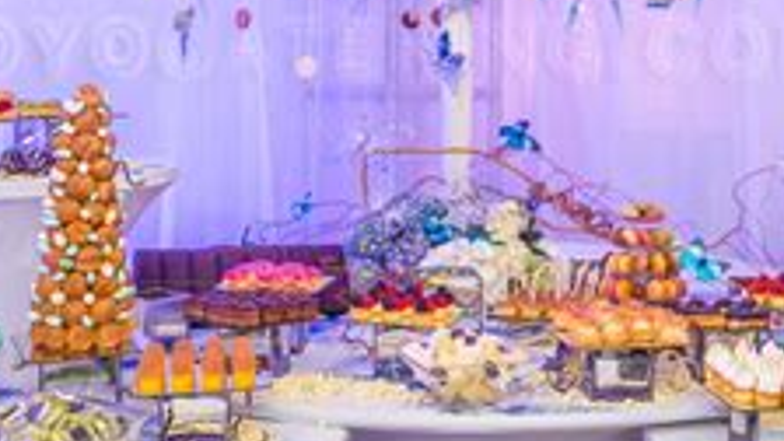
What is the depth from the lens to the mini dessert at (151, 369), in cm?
226.4
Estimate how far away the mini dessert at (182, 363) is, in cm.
227.5
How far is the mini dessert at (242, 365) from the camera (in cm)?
230.3
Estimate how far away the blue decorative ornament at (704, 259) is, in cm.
315.6
